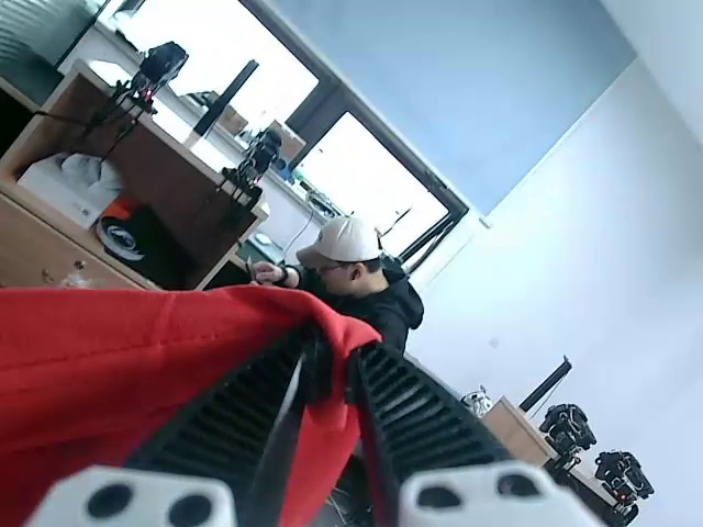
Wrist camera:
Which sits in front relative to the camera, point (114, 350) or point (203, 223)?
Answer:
point (114, 350)
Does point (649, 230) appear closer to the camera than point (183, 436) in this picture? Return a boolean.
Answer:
False
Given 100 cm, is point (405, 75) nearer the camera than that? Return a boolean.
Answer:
False
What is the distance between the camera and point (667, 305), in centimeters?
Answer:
286
